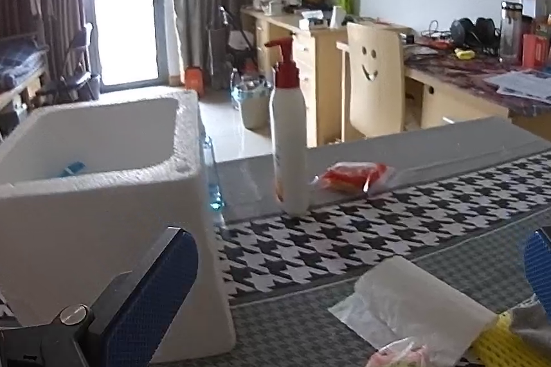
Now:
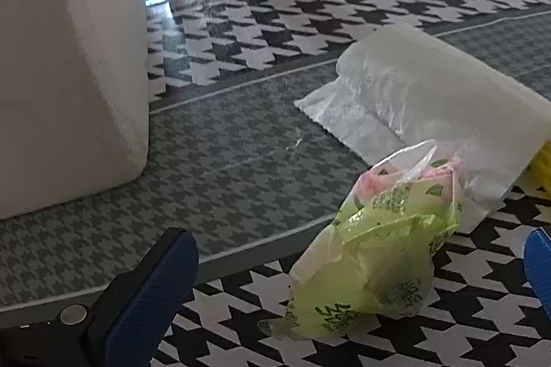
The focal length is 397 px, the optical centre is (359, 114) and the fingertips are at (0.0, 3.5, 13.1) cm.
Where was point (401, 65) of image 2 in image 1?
[395, 289]
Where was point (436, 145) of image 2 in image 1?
[414, 340]
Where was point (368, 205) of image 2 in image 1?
out of view
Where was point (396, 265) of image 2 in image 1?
out of view
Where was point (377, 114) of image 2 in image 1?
[380, 318]
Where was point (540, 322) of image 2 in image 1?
out of view
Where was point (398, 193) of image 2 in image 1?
[393, 366]
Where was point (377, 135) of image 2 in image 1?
[380, 331]
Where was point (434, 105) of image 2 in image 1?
[414, 314]
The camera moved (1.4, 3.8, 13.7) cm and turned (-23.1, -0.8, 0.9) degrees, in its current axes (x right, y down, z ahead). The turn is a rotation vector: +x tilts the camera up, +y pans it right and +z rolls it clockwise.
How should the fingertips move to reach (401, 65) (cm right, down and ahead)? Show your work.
In image 1: (395, 289)
Lens distortion: too large to triangulate
Estimated depth ≈ 20.1 cm
Right of the camera = (x - centre x) × depth / focal length = (401 - 359) × 20.1 / 397 = 2.1 cm
Down from the camera = (y - centre y) × depth / focal length = (65 - 114) × 20.1 / 397 = -2.5 cm
From the fingertips = (right, down, depth) - fingertips = (2.1, -2.5, 20.1) - (0.0, 3.5, 13.1) = (2.1, -6.0, 7.0) cm
Between the fingers? no
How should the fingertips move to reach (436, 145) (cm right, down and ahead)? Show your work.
In image 1: (414, 340)
Lens distortion: too large to triangulate
Estimated depth ≈ 15.6 cm
Right of the camera = (x - centre x) × depth / focal length = (436 - 359) × 15.6 / 397 = 3.0 cm
Down from the camera = (y - centre y) × depth / focal length = (145 - 114) × 15.6 / 397 = 1.2 cm
From the fingertips = (right, down, depth) - fingertips = (3.0, 1.2, 15.6) - (0.0, 3.5, 13.1) = (3.0, -2.3, 2.5) cm
Between the fingers? no
